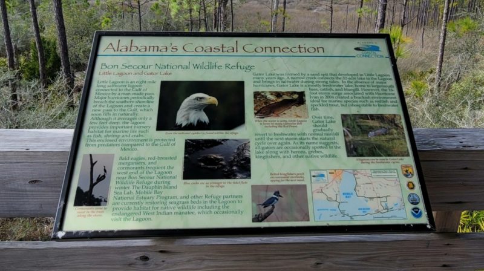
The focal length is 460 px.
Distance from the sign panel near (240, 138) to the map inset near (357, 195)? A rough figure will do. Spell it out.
three hundred twenty-eight millimetres
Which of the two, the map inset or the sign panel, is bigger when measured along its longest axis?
the sign panel
